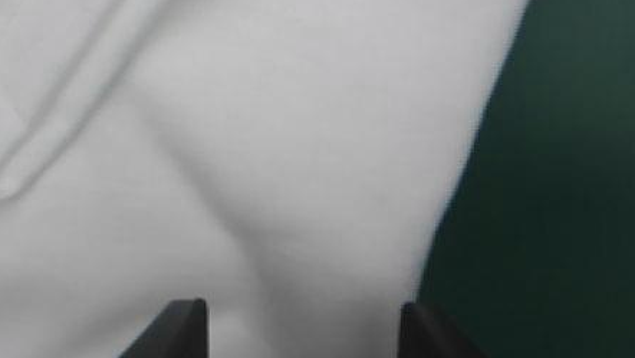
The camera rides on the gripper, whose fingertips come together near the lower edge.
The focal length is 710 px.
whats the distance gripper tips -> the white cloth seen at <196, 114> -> ~6.8 centimeters
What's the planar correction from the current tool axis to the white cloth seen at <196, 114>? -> 2.5 centimeters left, then 2.6 centimeters up
